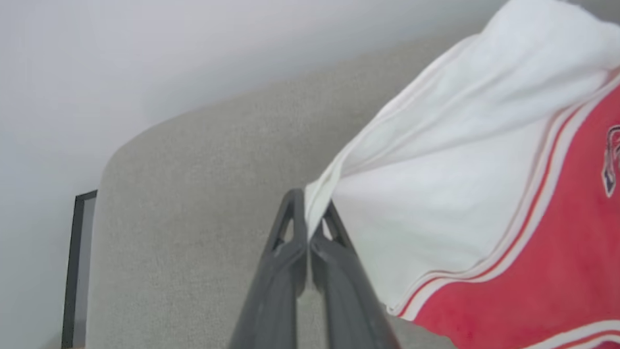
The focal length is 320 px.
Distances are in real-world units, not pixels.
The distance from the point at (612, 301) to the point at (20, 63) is 0.677 meters.
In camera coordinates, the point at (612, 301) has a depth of 0.225 meters.
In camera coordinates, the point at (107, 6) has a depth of 0.373 meters.
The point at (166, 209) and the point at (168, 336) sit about 0.124 meters from each other.
